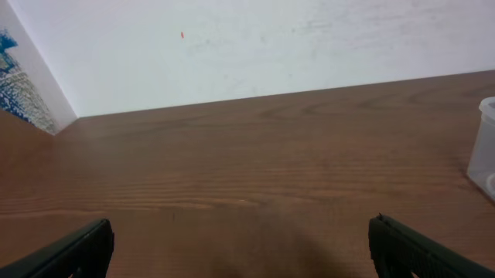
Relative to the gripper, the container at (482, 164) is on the right.
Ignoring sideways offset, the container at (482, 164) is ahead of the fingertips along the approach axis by 0.167 m.
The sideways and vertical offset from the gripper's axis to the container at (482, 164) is 0.262 m to the right and 0.076 m down.
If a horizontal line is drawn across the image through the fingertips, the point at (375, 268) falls below it.
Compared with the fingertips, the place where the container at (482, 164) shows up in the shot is higher.
